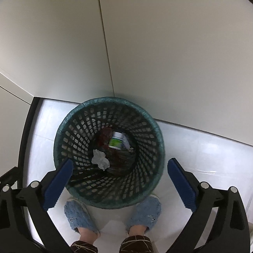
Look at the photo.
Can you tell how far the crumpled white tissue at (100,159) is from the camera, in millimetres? 472mm from the camera.
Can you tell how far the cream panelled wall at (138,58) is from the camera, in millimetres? 163mm from the camera.
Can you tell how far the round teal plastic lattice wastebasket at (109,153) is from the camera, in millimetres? 491mm from the camera.
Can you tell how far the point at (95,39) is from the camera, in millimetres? 134mm from the camera.
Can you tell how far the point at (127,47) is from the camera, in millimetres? 143mm from the camera.
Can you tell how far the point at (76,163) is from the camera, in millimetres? 347mm from the camera.
